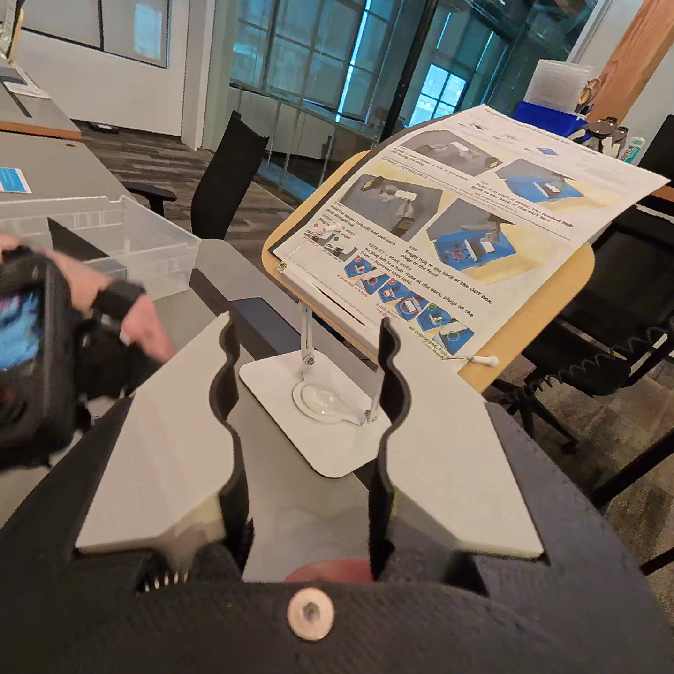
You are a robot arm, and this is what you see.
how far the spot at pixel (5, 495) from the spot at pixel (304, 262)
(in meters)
Approx. 0.388m.
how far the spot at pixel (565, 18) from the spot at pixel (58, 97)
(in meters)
Approx. 5.026m.
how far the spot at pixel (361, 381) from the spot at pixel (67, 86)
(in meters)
Approx. 5.255m.
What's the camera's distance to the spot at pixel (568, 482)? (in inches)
Approx. 3.0in.
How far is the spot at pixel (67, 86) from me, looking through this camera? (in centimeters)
Approx. 398.9cm.
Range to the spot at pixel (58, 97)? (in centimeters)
Approx. 399.1cm.
